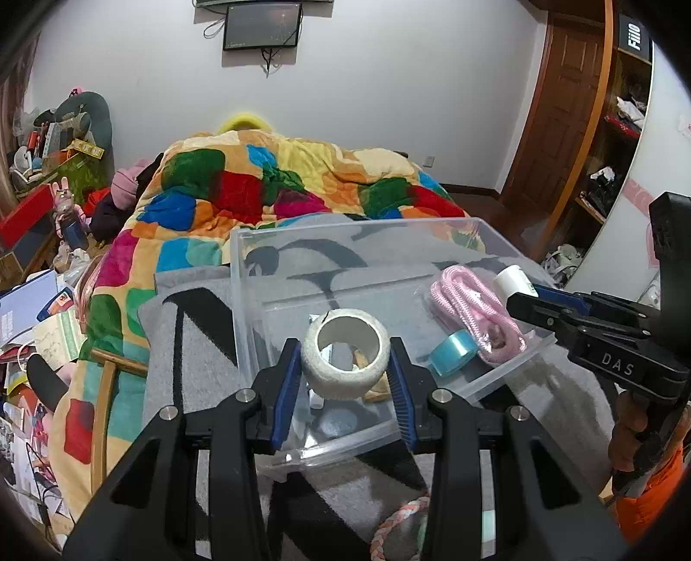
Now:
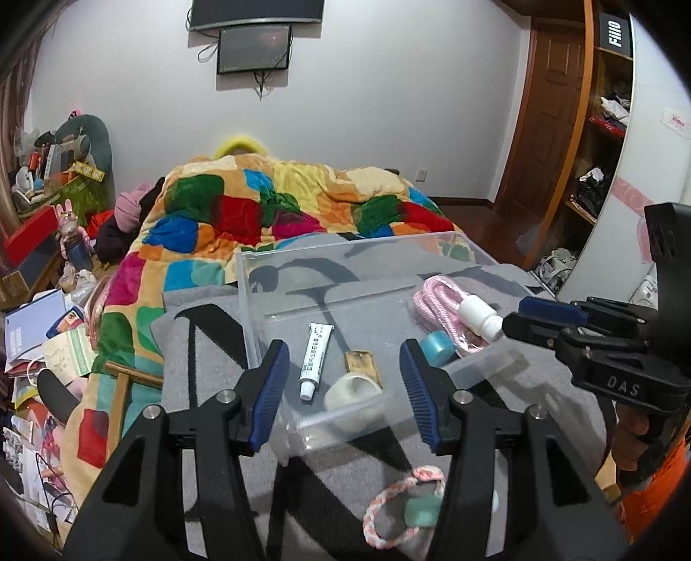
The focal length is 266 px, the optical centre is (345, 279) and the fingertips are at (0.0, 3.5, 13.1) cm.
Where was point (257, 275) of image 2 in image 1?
[255, 257]
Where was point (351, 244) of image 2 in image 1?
[359, 226]
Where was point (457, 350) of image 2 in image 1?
[479, 352]
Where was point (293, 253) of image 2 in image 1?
[296, 232]
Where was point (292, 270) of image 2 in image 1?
[294, 252]
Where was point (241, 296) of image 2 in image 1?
[234, 280]
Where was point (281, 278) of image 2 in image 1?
[282, 260]
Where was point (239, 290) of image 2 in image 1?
[232, 273]
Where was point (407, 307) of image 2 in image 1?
[422, 299]
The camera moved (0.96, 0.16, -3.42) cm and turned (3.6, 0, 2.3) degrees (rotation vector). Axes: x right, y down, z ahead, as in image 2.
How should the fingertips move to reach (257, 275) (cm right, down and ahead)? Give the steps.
In image 1: (255, 257)
Lens distortion: small
With the camera's turn undone = (255, 257) rotated by (-3.6, 0, -2.3) degrees = (255, 277)
Shift in x = 255 - 257 = -2 px, too small to triangulate
Depth ~ 23.5 cm
Right of the camera ~ -8.1 cm
Down from the camera ~ -0.3 cm
From the fingertips = (right, down, depth) - fingertips = (-8.1, -0.3, 23.5) - (0.0, 3.5, 13.1) = (-8.1, -3.8, 10.4) cm
Between the fingers? no
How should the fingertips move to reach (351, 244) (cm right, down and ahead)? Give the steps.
In image 1: (359, 226)
Lens distortion: small
With the camera's turn undone = (359, 226) rotated by (-3.6, 0, -2.3) degrees = (357, 243)
Shift in x = 357 - 351 = 6 px, too small to triangulate
Depth ~ 26.0 cm
Right of the camera = (x - centre x) * depth / focal length = (351 - 345) * 26.0 / 266 = 0.6 cm
Down from the camera = (y - centre y) * depth / focal length = (244 - 279) * 26.0 / 266 = -3.4 cm
From the fingertips = (right, down, depth) - fingertips = (0.6, -3.4, 26.0) - (0.0, 3.5, 13.1) = (0.6, -6.9, 12.9) cm
Between the fingers? no
